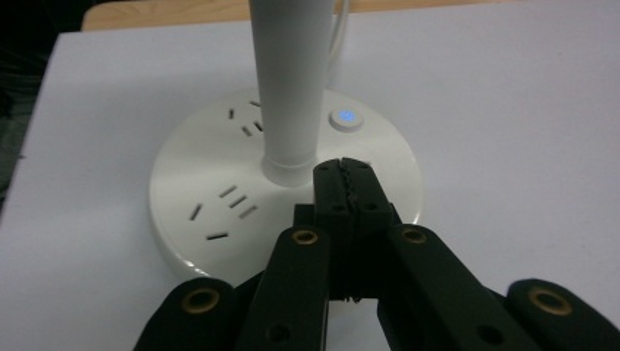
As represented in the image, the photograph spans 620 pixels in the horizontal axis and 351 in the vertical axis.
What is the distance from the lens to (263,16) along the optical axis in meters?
0.079

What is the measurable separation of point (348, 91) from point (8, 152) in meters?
1.018

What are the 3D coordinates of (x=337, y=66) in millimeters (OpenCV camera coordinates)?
(20, -82, 238)

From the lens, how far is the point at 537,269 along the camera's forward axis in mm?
148

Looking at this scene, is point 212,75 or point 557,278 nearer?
point 557,278

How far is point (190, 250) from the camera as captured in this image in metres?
0.112

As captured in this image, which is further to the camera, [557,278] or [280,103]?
[557,278]

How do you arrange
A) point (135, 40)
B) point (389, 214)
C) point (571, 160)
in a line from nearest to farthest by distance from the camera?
point (389, 214)
point (571, 160)
point (135, 40)

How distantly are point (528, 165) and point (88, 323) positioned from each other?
0.771 feet

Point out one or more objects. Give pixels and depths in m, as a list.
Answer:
- blue-lit button (345, 117): 0.155 m

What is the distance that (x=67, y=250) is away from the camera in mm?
139

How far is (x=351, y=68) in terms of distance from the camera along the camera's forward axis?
239 millimetres

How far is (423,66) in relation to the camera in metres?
0.246

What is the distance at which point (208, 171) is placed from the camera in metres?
0.132

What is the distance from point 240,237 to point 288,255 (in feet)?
0.175

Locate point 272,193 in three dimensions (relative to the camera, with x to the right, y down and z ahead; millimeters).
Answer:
(-15, 7, 127)

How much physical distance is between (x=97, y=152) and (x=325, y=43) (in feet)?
0.493

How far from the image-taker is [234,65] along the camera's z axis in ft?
0.756
